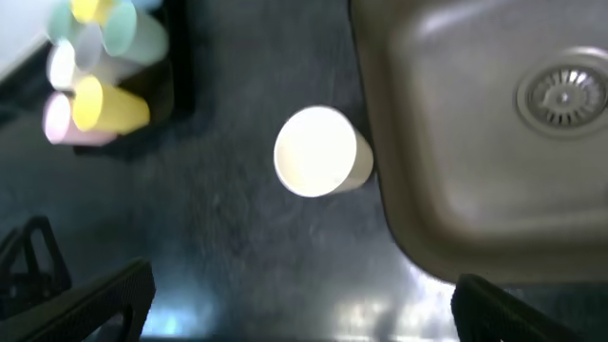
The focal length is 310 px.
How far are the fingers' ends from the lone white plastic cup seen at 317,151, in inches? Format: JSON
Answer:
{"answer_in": 7.2}
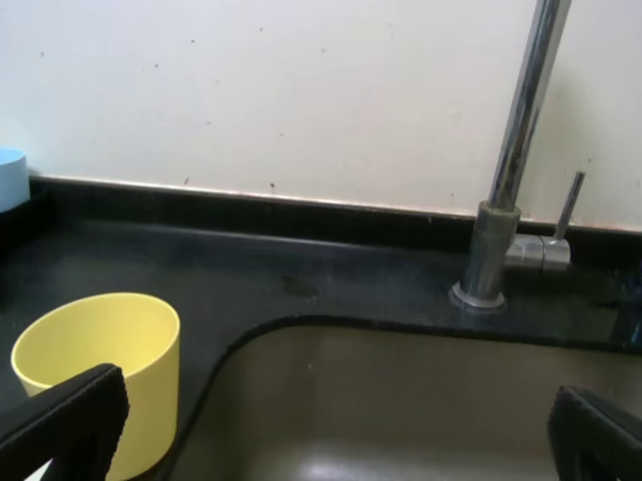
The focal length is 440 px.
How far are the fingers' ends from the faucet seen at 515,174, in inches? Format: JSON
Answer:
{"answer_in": 12.9}
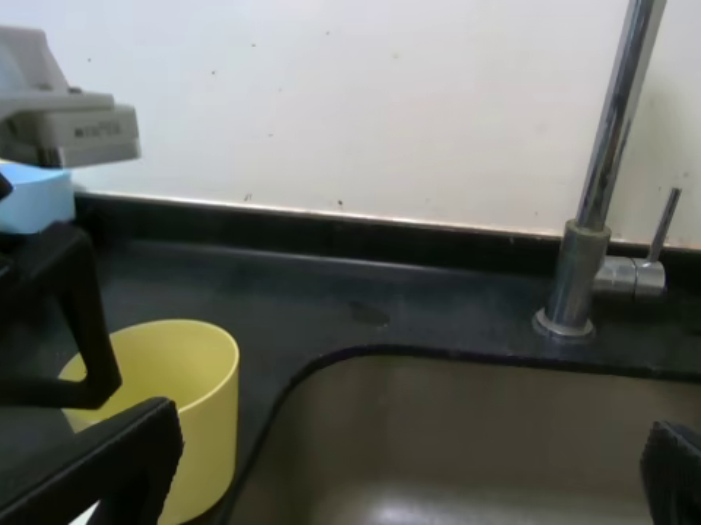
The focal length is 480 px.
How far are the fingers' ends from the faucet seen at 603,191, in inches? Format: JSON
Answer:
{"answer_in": 12.8}
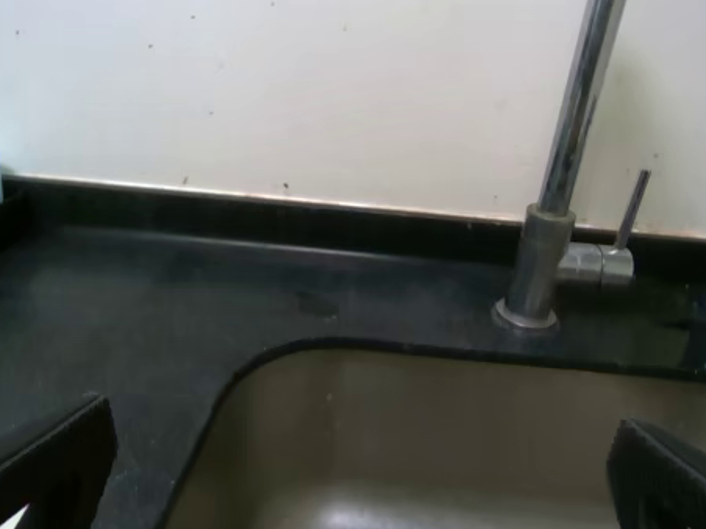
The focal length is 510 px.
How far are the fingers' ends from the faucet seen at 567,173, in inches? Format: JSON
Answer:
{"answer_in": 12.8}
